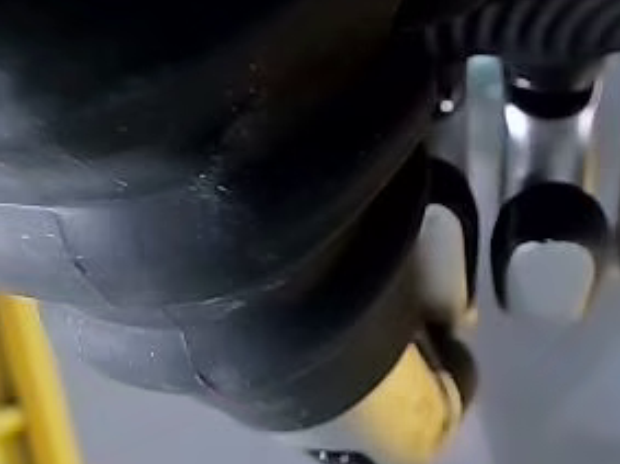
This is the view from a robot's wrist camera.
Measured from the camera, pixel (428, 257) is 11.1 cm away.
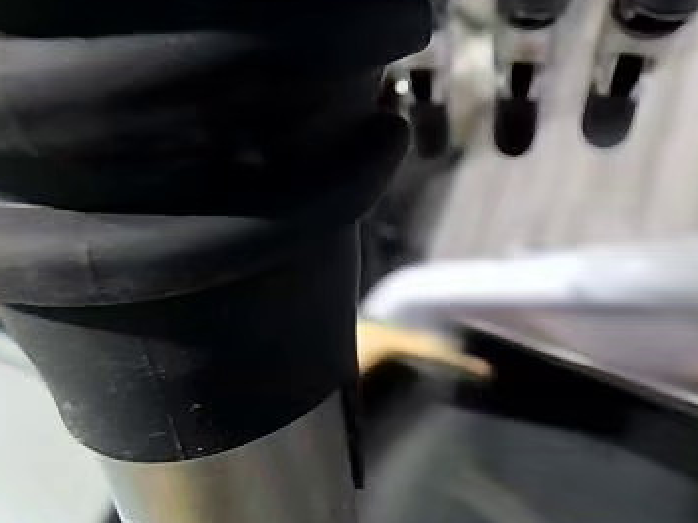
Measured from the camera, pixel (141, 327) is 7.0 cm away.
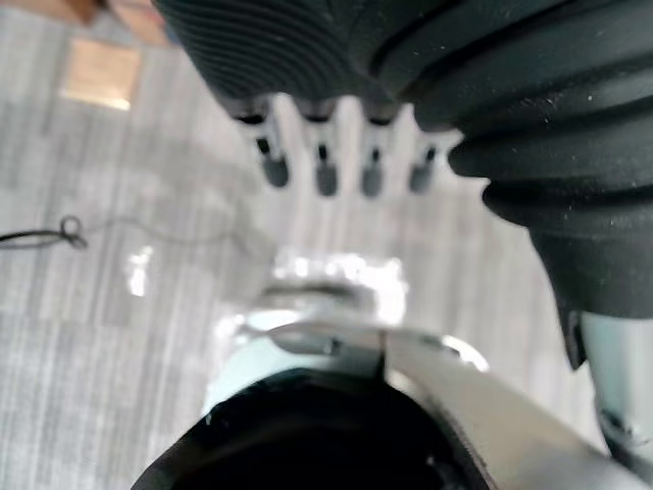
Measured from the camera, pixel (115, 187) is 56.6 cm away.
